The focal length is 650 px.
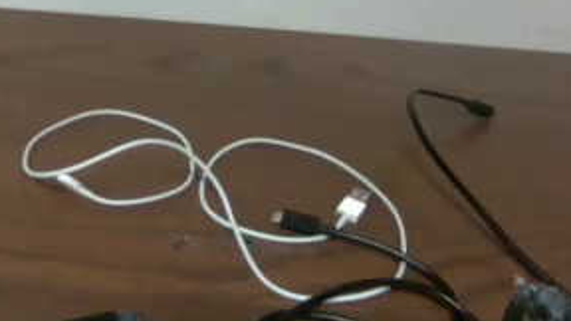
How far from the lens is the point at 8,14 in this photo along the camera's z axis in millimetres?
548

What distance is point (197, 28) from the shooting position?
0.586m

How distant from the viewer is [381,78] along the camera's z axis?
0.560 m

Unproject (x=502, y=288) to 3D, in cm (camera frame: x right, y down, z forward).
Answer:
(11.3, 6.7, 37.5)

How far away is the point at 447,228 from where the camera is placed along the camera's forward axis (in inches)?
16.14

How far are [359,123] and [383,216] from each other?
0.104 metres

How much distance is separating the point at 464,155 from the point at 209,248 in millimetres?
217

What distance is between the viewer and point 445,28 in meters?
0.632

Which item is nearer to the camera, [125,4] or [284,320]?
[284,320]

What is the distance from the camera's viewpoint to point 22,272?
311mm

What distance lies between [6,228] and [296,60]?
306 mm

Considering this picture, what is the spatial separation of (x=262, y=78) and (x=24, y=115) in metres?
0.194

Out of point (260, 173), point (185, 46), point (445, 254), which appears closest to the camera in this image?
point (445, 254)

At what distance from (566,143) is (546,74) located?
0.120 m

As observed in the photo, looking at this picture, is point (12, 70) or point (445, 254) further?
point (12, 70)

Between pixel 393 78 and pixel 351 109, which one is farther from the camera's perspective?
pixel 393 78

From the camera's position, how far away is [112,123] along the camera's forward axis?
0.434 metres

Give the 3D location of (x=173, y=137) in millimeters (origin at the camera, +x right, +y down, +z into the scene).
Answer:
(-77, -15, 433)

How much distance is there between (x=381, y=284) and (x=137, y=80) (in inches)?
9.67

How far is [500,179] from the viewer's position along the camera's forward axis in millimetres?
465

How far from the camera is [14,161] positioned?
0.381 metres

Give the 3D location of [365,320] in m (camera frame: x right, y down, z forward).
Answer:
(0.038, 0.078, 0.335)

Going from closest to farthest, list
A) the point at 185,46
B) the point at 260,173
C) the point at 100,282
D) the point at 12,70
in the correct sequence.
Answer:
the point at 100,282, the point at 260,173, the point at 12,70, the point at 185,46
